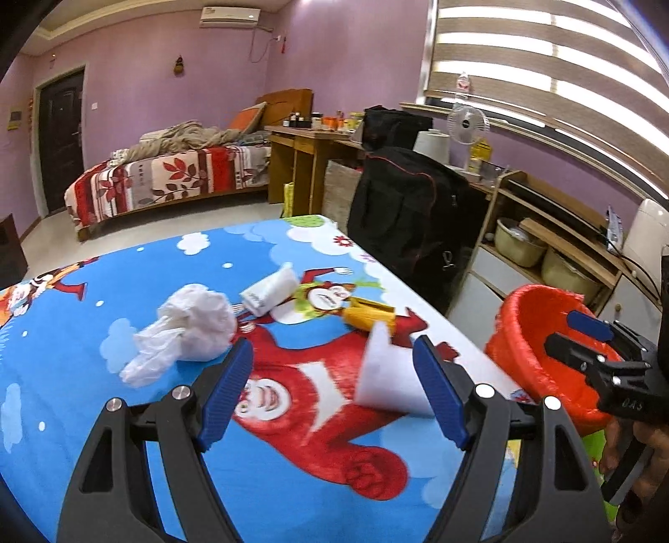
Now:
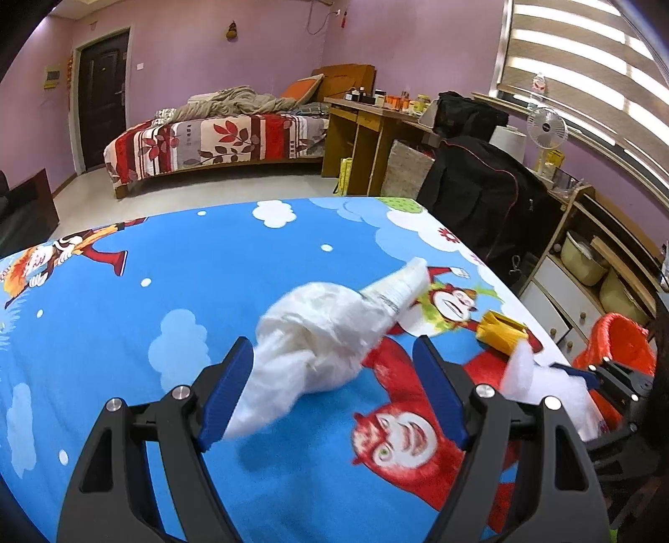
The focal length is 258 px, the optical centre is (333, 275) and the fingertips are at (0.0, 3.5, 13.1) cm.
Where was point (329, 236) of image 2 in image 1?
[232, 256]
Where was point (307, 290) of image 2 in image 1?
[181, 290]
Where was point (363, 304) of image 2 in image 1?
[208, 295]
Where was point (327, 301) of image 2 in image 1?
[189, 294]
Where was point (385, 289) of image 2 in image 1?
[257, 289]
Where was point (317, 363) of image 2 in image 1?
[186, 334]
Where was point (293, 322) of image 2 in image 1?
[170, 309]
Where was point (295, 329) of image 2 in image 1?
[173, 313]
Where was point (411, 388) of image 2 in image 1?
[272, 362]
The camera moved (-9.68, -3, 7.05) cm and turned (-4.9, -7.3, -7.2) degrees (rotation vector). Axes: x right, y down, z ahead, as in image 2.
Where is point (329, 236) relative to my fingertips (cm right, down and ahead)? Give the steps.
Match in image 1: (232, 256)
Lens distortion: too large to triangulate
Estimated depth: about 32.4 cm
Right of the camera = (x - centre x) * depth / focal length = (329 - 333) * 32.4 / 258 = -0.5 cm
Down from the camera = (y - centre y) * depth / focal length = (236 - 275) * 32.4 / 258 = -4.9 cm
From the fingertips = (right, down, depth) - fingertips = (-0.5, -4.9, 32.4) - (0.0, 3.5, 13.1) = (-0.5, -8.4, 19.3) cm
Is that point where the fingertips would close? no
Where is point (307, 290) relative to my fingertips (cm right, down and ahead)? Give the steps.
Match in image 1: (181, 290)
Lens distortion: too large to triangulate
Estimated depth: about 15.6 cm
Right of the camera = (x - centre x) * depth / focal length = (307 - 333) * 15.6 / 258 = -1.6 cm
Down from the camera = (y - centre y) * depth / focal length = (290 - 275) * 15.6 / 258 = 0.9 cm
From the fingertips = (right, down, depth) - fingertips = (-1.6, 0.9, 15.6) - (0.0, 3.5, 13.1) = (-1.6, -2.6, 2.5) cm
Is that point where the fingertips would close? no
